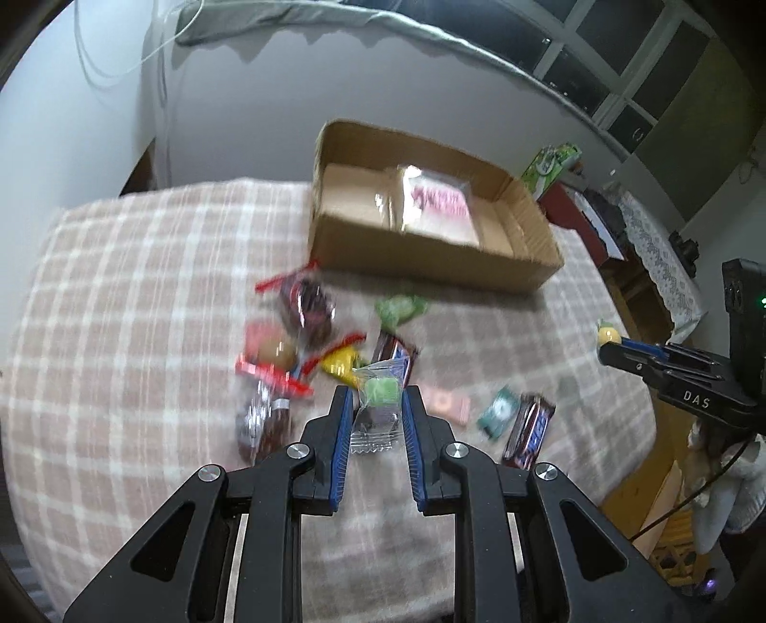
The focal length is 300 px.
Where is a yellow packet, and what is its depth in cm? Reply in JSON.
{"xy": [339, 364], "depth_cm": 20.5}
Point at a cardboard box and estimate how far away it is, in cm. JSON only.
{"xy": [352, 234], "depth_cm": 20.7}
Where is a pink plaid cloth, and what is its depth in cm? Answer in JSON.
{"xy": [166, 304], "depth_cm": 18.9}
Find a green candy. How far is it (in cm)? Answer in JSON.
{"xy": [400, 308], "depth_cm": 24.8}
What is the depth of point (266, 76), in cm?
44.0
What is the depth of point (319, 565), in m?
0.14
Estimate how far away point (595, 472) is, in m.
0.23
